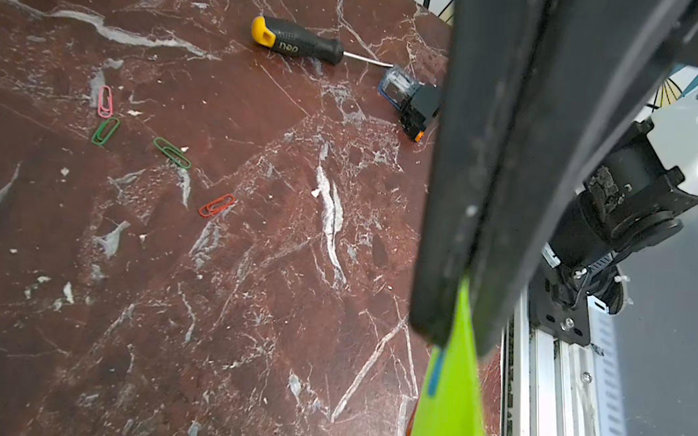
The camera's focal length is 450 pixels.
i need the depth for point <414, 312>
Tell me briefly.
Roughly 0.061m.
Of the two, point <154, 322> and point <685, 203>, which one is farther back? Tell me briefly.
Point <685, 203>, by depth.
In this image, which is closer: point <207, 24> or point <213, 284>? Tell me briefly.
Going with point <213, 284>.
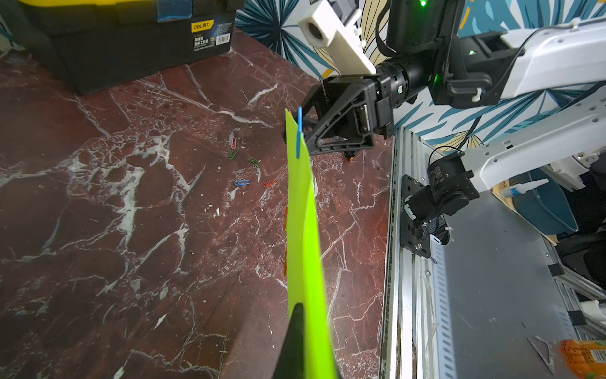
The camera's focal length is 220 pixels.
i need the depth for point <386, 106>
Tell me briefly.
Roughly 0.235m.
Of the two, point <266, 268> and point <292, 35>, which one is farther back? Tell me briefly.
Point <292, 35>, by depth.
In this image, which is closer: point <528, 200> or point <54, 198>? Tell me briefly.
Going with point <54, 198>.
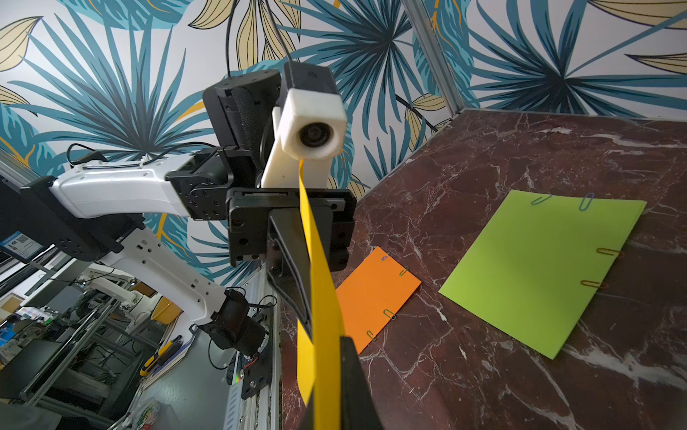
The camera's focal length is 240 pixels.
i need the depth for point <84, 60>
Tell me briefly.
Roughly 0.535m.
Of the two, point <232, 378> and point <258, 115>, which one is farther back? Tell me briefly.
Point <232, 378>, by depth.
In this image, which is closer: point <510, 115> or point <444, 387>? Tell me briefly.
Going with point <444, 387>.
